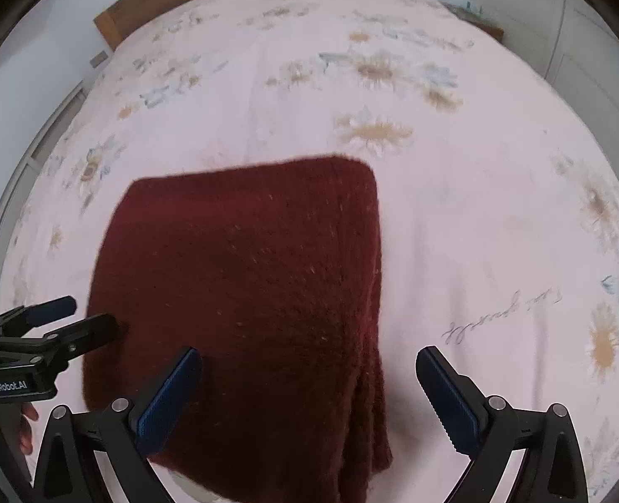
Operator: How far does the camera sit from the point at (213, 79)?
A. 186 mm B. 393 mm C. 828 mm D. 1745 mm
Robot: B. 393 mm
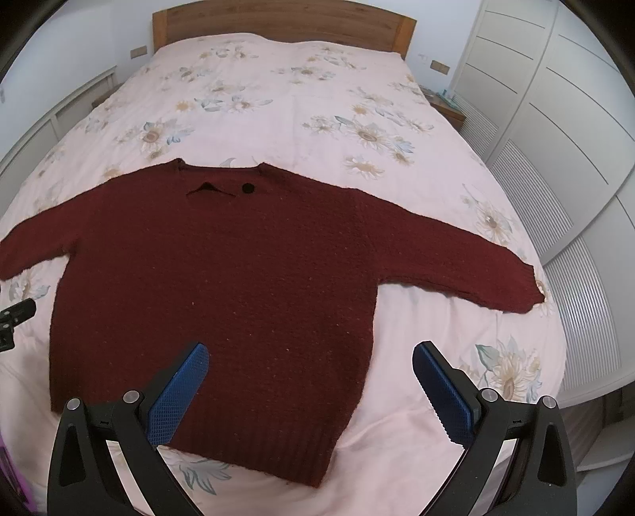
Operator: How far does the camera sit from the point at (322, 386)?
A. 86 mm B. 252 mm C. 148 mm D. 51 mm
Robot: B. 252 mm
